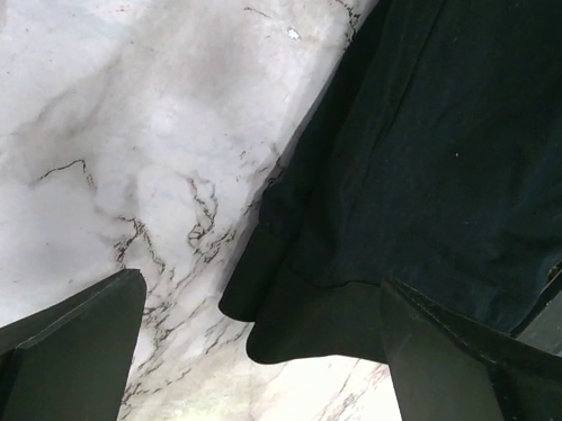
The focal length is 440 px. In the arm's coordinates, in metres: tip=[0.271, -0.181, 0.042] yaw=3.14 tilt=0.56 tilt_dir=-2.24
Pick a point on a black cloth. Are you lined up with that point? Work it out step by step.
Black cloth: pixel (462, 154)
Where the gripper would land: (228, 252)
Offset right in the picture: about 0.100 m
Offset up in the picture: about 0.032 m
Picture right, in the arm's axes = (cos(yaw), sin(yaw)) = (cos(3.14), sin(3.14)) = (-1.000, 0.002)
Picture up, in the arm's axes = (-sin(yaw), cos(yaw)) = (-0.002, -1.000)
Move = offset right * picture right + offset up * picture up = 0.100 * (-1.000, 0.002) + 0.032 * (-0.002, -1.000) = (-0.100, -0.032) m
Goal = tip + move = (0.271, -0.181) + (-0.100, -0.032) = (0.171, -0.213) m
Distance to move = sqrt((-0.100)^2 + (-0.032)^2) = 0.105 m
Lined up (within 0.02 m)? 0.105 >= 0.02, so no
